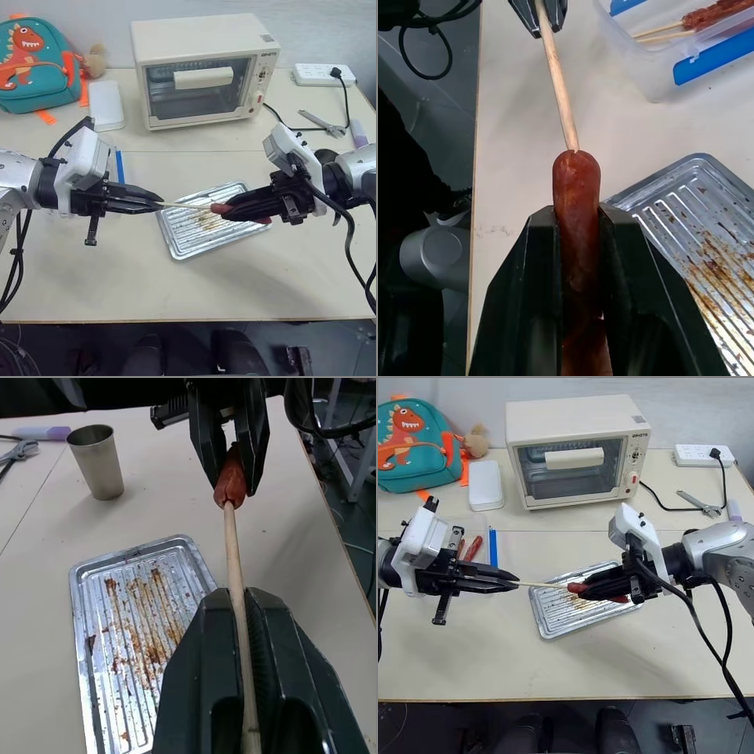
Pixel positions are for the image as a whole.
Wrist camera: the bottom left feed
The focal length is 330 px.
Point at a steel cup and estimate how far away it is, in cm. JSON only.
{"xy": [97, 460], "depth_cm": 40.4}
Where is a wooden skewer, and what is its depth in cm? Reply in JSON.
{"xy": [233, 569], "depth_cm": 10.2}
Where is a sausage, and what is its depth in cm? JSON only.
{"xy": [230, 483], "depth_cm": 15.2}
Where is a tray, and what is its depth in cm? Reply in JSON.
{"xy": [128, 642], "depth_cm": 28.8}
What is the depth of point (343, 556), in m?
0.352
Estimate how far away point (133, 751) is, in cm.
22.7
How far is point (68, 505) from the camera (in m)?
0.455
